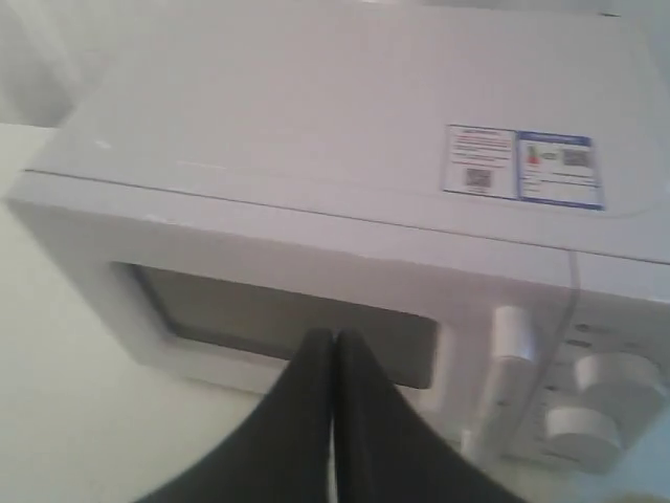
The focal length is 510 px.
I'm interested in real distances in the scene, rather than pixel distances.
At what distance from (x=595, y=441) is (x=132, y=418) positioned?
40.1 centimetres

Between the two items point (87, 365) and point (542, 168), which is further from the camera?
point (87, 365)

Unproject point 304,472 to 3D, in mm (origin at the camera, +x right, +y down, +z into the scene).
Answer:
(-4, 30, 64)

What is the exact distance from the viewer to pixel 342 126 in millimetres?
347

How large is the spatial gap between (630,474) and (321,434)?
0.46m

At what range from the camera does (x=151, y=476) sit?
0.46 meters

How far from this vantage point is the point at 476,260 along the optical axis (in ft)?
0.88

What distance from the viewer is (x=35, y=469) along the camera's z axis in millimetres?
476

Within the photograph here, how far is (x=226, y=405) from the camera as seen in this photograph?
502mm

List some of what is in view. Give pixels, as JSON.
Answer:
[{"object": "microwave", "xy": [335, 210]}]

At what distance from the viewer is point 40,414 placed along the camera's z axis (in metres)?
0.51

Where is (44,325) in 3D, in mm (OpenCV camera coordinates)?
(-328, 108, 591)

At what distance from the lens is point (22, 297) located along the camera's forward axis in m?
0.62

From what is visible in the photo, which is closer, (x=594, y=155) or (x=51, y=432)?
(x=594, y=155)

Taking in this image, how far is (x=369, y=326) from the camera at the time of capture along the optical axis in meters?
0.35

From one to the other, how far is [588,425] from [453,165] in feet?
0.61

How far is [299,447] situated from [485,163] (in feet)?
0.88
